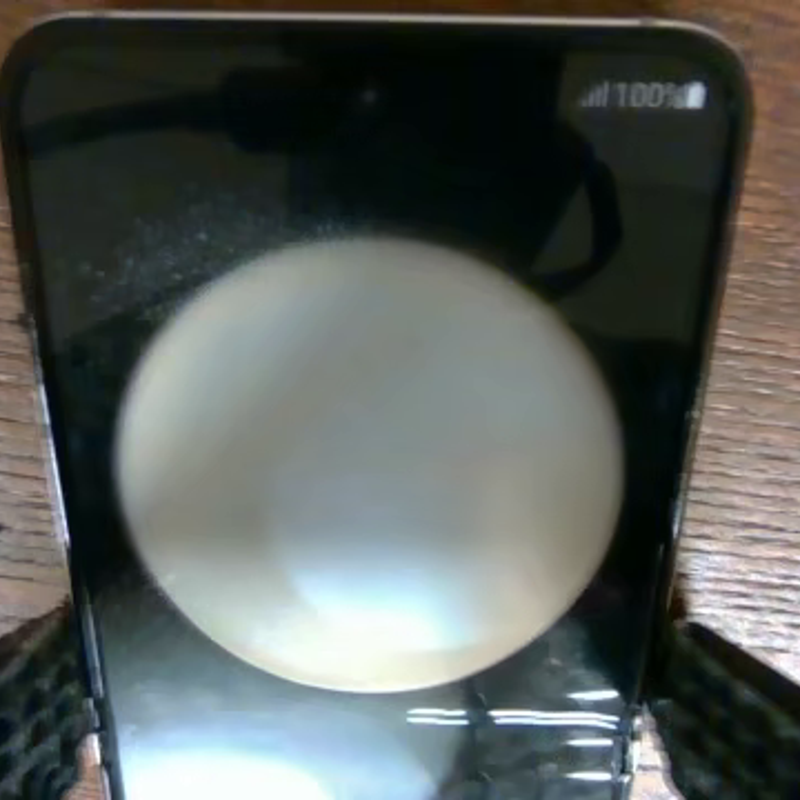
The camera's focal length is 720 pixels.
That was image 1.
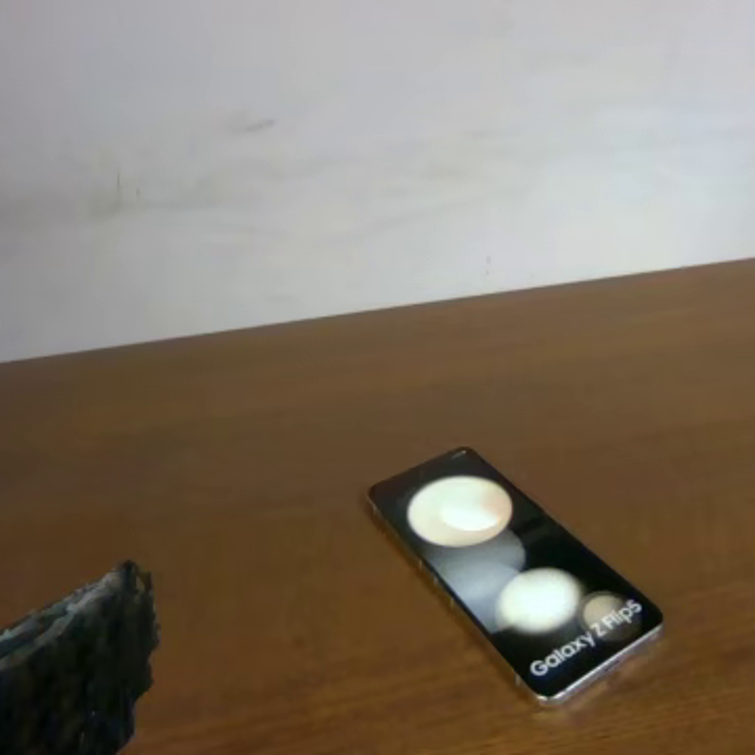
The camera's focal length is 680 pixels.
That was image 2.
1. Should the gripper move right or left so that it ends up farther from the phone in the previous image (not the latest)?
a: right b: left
a: right
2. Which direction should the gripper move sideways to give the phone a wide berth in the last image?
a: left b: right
a: left
